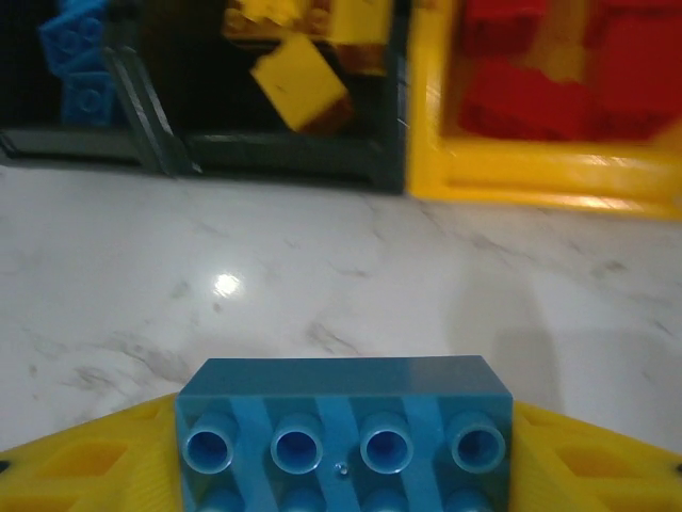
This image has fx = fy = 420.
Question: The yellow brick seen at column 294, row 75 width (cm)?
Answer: 3.2 centimeters or so.

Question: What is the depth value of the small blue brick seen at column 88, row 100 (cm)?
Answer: About 24.0 centimeters from the camera.

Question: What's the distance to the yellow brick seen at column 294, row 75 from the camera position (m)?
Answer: Roughly 0.200 meters from the viewpoint.

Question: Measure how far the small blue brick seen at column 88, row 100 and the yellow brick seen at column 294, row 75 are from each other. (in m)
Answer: roughly 0.130 meters

